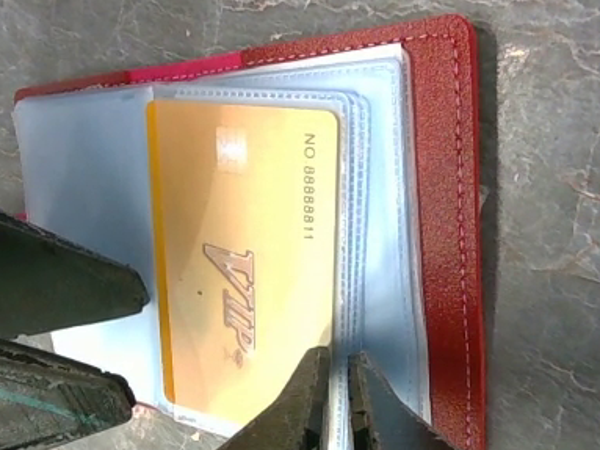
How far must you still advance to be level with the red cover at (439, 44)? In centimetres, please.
Roughly 3.7 cm.

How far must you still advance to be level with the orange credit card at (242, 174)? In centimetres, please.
Roughly 3.7 cm.

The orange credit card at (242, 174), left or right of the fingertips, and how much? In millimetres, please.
Close to 23 mm to the left.

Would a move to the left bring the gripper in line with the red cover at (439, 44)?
no

